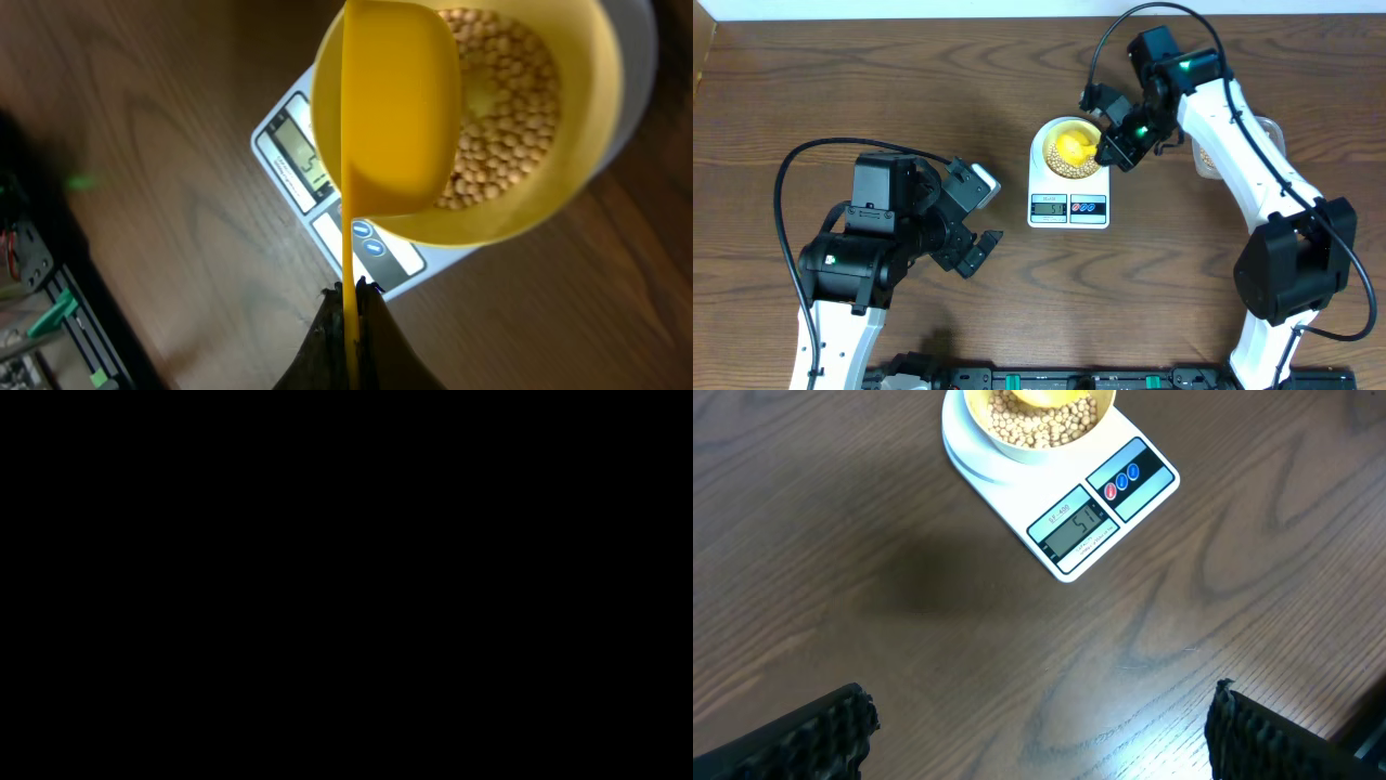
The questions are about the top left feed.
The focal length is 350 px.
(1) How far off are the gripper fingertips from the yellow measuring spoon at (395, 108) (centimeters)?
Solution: roughly 6.2 cm
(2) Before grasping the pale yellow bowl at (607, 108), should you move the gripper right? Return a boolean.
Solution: True
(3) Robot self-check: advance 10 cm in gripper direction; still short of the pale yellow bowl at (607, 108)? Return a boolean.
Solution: False
